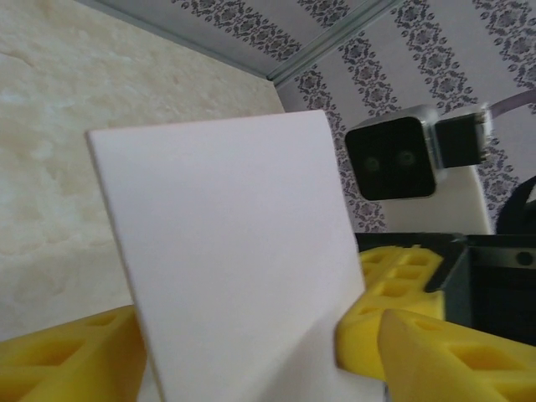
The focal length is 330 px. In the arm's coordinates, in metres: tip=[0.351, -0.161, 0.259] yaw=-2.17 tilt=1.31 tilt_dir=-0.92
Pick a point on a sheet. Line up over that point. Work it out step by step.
Sheet: pixel (260, 334)
Spot straight below the gripper: (265, 324)
Offset right in the picture: about -0.006 m
Offset up in the picture: about -0.005 m
Picture right, in the arm's axes = (cos(yaw), sin(yaw)) = (cos(-2.17), sin(-2.17)) = (-0.564, -0.826)
Picture up, in the arm's axes = (-sin(yaw), cos(yaw)) = (0.826, -0.564)
Move = offset right * picture right + offset up * picture up = -0.006 * (-0.564, -0.826) + (-0.005) * (0.826, -0.564) = (-0.001, 0.008) m
New position = tip + move = (0.351, -0.161) + (-0.001, 0.008) = (0.350, -0.153) m
Length of the move = sqrt((-0.001)^2 + 0.008^2) = 0.008 m
Already lined up (within 0.02 m)? 0.008 < 0.02, so yes
